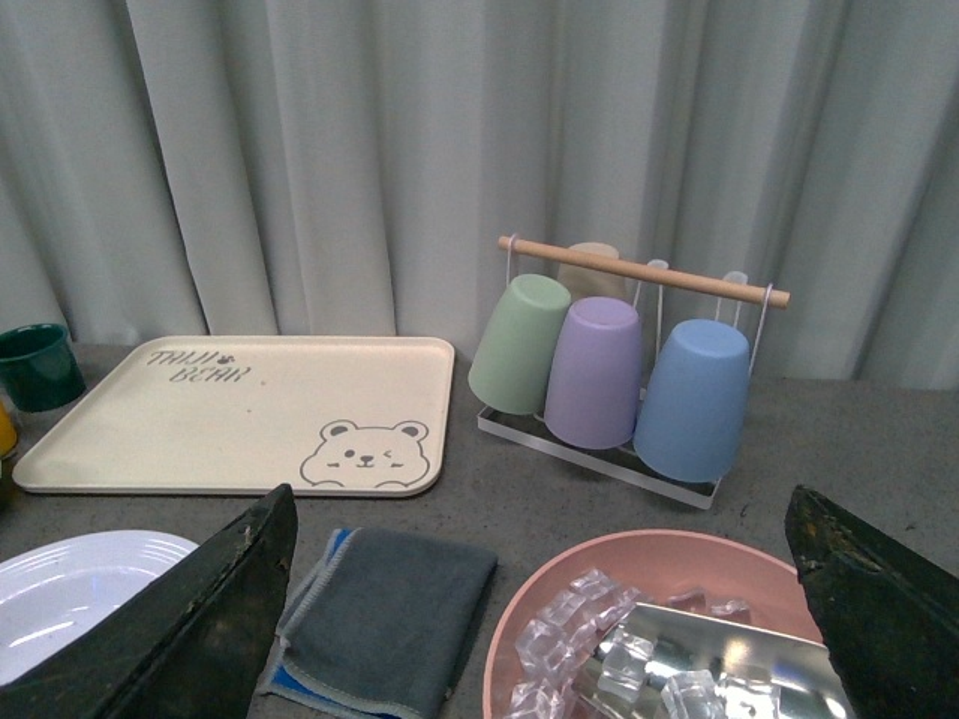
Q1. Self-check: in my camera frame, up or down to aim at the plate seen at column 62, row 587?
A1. down

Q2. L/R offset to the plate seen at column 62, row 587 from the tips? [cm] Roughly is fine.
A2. left by 29

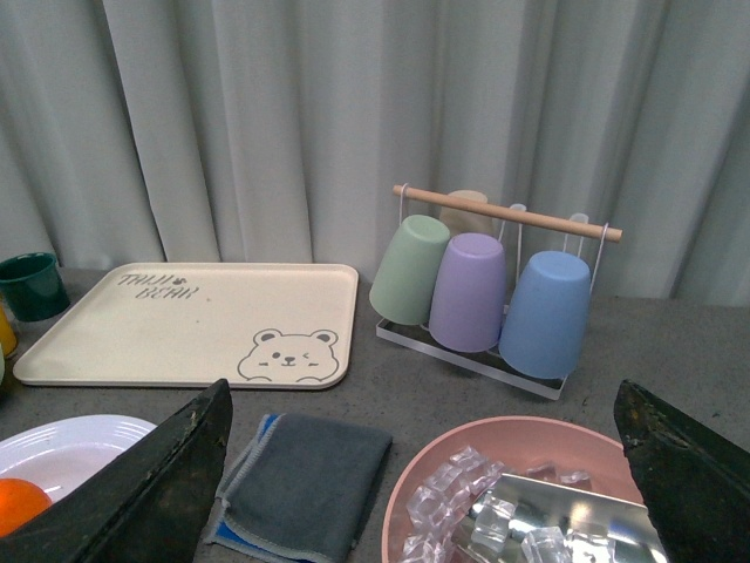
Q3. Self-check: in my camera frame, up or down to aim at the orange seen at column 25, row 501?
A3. down

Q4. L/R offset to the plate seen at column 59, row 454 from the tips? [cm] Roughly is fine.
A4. left by 28

